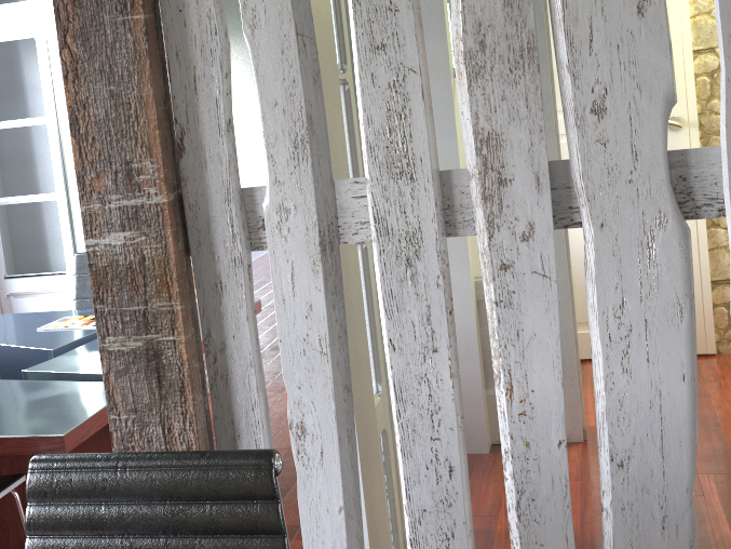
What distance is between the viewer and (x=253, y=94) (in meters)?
10.2

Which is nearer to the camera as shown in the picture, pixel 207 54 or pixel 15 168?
pixel 207 54

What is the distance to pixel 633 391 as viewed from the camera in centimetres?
166

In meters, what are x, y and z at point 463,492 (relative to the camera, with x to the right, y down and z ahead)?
(0.18, 0.39, 1.77)

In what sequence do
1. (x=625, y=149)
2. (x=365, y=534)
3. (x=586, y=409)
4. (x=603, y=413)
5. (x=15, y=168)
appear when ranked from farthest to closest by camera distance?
(x=15, y=168) > (x=586, y=409) > (x=365, y=534) > (x=603, y=413) > (x=625, y=149)

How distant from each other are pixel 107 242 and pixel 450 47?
2407 millimetres

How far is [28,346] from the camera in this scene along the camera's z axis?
4.04m

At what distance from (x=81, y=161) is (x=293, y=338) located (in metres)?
0.51

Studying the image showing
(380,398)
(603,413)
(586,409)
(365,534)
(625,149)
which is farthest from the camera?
(586,409)

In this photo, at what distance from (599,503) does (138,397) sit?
220cm

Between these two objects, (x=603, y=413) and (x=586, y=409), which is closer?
(x=603, y=413)

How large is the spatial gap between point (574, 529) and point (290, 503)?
111cm

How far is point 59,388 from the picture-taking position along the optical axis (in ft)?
11.0

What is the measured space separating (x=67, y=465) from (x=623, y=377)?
93 centimetres

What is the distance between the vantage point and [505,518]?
11.5 ft

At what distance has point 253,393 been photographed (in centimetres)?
182

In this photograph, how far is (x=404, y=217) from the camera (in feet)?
5.53

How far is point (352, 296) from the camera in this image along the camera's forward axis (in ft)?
6.93

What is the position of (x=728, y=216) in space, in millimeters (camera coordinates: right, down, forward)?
(600, -95, 1571)

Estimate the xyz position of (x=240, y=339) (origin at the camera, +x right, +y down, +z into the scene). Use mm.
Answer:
(-232, 120, 1801)

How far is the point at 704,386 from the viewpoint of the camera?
4.61m

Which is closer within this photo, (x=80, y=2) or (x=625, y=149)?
(x=625, y=149)

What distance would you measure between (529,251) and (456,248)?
2.31 metres
